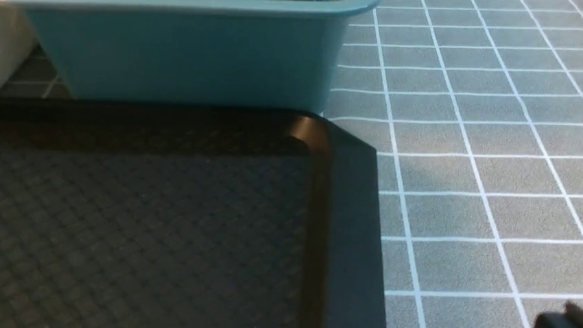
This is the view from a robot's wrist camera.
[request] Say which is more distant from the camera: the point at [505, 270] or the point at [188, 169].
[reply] the point at [188, 169]
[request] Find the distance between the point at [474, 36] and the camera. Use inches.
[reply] 19.3 inches
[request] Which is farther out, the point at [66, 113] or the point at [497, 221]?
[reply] the point at [66, 113]
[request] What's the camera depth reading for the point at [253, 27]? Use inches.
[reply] 13.8 inches
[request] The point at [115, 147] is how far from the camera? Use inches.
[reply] 14.8 inches
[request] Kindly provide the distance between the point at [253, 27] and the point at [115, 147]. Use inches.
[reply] 4.2 inches
